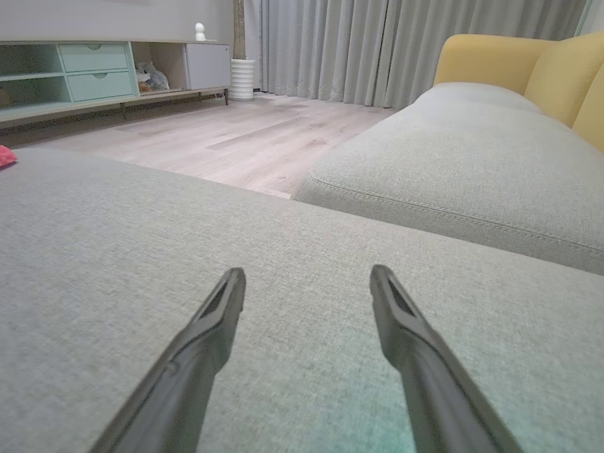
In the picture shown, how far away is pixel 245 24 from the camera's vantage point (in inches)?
130.31

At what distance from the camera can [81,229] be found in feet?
0.71

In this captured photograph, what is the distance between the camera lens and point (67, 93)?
174.9 cm

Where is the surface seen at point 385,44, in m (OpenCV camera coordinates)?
(0.816, -1.758, 3.120)

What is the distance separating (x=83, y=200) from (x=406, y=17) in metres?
3.50

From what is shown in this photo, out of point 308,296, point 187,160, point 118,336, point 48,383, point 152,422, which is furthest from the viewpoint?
point 187,160

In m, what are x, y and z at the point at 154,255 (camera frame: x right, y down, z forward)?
(-0.092, 0.018, 0.193)

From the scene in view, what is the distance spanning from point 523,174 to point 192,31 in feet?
10.10

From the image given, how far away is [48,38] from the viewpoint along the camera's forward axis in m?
1.60

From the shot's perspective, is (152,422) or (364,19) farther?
(364,19)

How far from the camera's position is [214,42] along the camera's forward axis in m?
2.58

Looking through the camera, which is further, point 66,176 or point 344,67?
point 344,67

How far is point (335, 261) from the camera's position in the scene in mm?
201

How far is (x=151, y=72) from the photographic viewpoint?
2.34 metres

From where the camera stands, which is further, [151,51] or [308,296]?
[151,51]

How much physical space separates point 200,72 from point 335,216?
2650 millimetres

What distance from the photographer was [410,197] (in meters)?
0.42

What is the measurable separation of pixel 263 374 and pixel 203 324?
2.00 inches

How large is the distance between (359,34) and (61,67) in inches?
102.10

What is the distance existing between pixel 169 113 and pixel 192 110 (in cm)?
20.7

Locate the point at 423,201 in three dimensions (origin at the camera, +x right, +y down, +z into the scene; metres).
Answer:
(0.161, -0.033, 0.412)

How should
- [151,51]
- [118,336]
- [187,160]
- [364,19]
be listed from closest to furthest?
[118,336], [187,160], [151,51], [364,19]

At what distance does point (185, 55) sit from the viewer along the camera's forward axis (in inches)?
92.46
